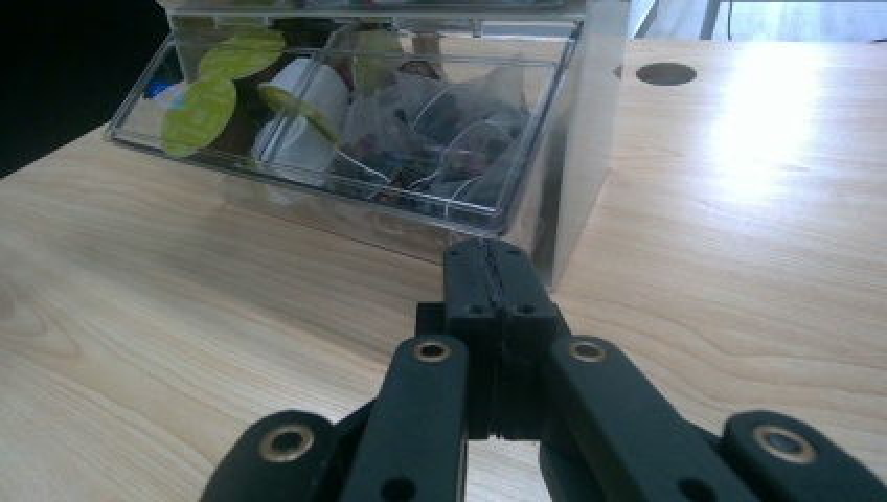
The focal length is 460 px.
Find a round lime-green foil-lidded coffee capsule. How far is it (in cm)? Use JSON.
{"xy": [197, 116], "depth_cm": 24.7}
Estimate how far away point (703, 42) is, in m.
0.44
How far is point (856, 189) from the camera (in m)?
0.27
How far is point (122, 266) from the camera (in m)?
0.31
